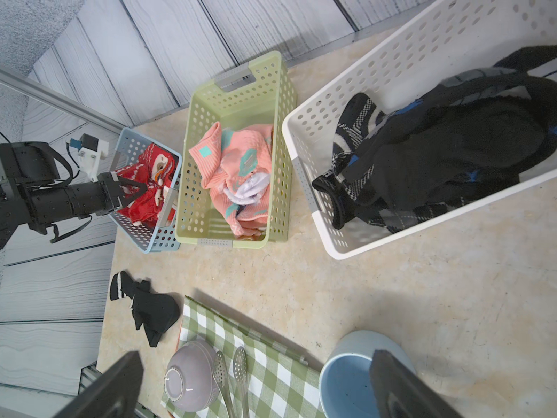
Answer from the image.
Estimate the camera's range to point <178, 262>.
about 527 mm
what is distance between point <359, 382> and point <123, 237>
about 674 mm
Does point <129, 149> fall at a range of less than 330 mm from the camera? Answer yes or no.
no
